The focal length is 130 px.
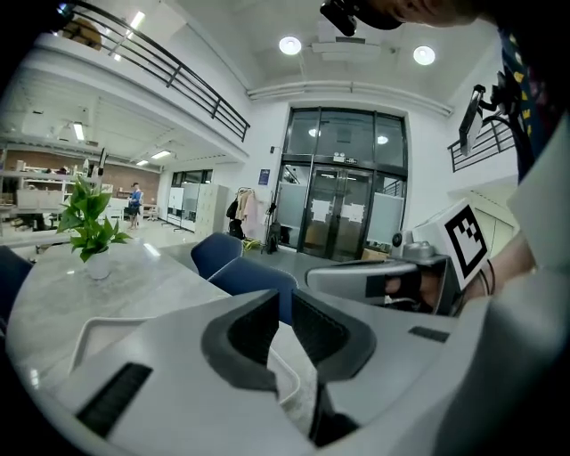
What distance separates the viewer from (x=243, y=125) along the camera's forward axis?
3.615 m

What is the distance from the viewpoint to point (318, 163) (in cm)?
348.4

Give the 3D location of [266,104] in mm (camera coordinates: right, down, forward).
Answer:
(-609, -4056, 3591)

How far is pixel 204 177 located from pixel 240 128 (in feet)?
8.301

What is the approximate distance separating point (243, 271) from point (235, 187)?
13.113ft

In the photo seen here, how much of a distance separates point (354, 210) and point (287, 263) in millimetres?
2182

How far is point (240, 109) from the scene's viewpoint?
10.958 feet

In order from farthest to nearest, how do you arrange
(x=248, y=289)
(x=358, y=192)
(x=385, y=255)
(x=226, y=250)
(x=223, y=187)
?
(x=223, y=187) → (x=358, y=192) → (x=385, y=255) → (x=226, y=250) → (x=248, y=289)

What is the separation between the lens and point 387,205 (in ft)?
9.901

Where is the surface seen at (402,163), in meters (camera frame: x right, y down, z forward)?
(3.270, -1.735, 2.854)

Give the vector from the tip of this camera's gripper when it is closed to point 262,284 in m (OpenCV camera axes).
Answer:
(-0.090, 0.162, 0.353)

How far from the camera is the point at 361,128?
10.293 ft

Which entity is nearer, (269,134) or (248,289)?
(248,289)

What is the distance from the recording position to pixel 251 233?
370.4cm

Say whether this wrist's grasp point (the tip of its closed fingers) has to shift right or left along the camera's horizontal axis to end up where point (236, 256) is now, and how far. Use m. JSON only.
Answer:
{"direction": "left", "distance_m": 0.303}

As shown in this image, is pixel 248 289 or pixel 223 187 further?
pixel 223 187

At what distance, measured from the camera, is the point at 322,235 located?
3.571 m

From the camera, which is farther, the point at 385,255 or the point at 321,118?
the point at 321,118

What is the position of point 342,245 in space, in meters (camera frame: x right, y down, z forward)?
(1.538, 0.535, 3.416)

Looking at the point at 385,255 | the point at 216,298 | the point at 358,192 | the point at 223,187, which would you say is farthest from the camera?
the point at 223,187

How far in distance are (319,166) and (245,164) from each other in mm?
2228

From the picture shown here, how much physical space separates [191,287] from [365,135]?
472.6 centimetres

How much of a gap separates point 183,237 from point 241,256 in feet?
14.274

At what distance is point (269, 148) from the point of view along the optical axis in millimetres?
3622

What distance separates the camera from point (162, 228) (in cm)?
421.0

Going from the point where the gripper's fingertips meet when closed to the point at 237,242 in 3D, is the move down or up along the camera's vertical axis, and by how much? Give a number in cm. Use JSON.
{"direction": "down", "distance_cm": 5.6}

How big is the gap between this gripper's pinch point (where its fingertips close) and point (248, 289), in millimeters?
427
